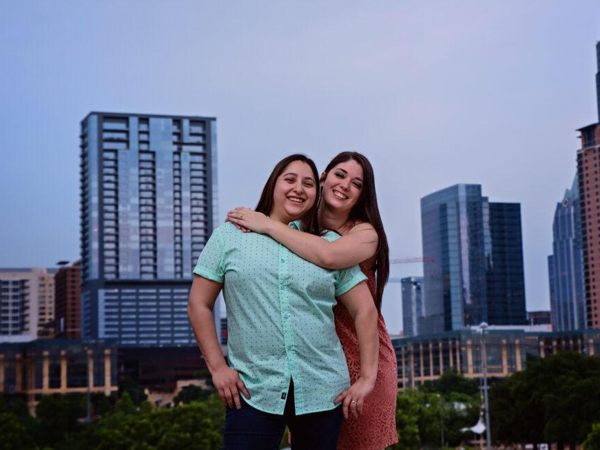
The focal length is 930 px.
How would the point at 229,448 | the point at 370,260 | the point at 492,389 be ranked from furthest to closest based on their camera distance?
the point at 492,389, the point at 370,260, the point at 229,448

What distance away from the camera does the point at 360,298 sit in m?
3.53

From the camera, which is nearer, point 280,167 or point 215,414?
point 280,167

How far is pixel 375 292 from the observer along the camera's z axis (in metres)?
3.93

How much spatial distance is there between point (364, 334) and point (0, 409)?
59.2 m

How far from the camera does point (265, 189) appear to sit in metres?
3.69

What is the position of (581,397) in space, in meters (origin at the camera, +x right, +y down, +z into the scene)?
(11.78, 7.22, 38.92)

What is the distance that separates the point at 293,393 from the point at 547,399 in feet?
136

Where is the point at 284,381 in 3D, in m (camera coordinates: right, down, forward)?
(-0.05, 0.55, 3.25)

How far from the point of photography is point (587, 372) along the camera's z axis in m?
44.6

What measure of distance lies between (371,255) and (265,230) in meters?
0.48

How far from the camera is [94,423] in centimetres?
5149

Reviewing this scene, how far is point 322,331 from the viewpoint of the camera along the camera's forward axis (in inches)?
131

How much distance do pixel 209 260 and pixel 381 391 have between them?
3.01ft

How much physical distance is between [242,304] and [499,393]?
49497 millimetres

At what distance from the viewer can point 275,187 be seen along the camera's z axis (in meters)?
3.63

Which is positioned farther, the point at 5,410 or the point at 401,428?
the point at 5,410

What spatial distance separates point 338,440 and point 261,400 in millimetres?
563

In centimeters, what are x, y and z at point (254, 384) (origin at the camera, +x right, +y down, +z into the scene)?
(-16, 56, 325)

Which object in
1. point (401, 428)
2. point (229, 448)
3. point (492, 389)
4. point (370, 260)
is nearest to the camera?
point (229, 448)

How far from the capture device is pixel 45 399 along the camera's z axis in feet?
222

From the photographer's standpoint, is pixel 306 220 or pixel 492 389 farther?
pixel 492 389

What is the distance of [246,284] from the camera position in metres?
3.32
